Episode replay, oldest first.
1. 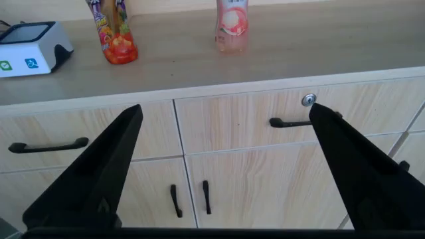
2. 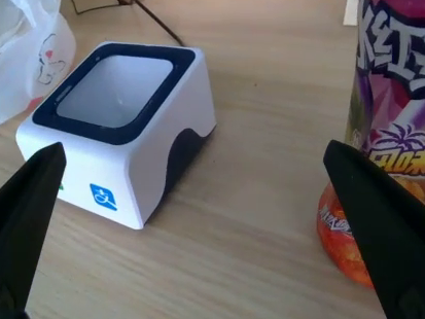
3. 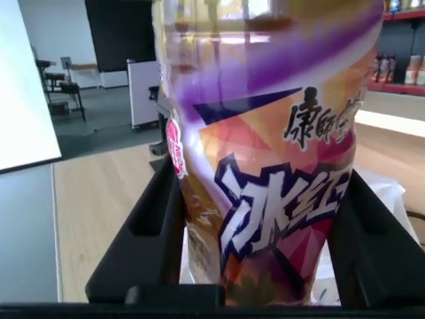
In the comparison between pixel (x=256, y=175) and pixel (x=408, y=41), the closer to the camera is pixel (x=256, y=175).
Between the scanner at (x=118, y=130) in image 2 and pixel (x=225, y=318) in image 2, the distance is 11.3 centimeters.
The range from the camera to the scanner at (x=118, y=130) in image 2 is 18.4 centimeters.
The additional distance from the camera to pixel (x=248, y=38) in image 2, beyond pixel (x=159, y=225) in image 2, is 14.8 centimeters.
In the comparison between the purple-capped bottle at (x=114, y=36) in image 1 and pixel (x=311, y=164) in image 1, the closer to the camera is the purple-capped bottle at (x=114, y=36) in image 1.
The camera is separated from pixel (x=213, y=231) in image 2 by 19.8 centimeters.
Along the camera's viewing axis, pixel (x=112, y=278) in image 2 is 18.2 centimeters out.
